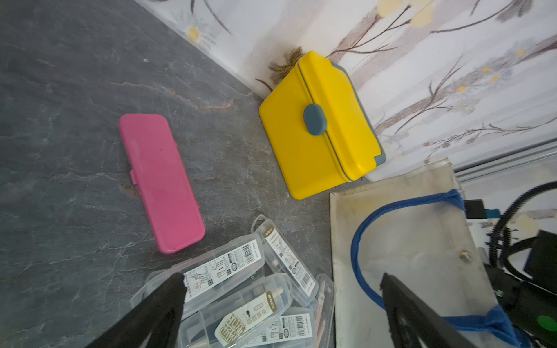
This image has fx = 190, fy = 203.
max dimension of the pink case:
153 millimetres
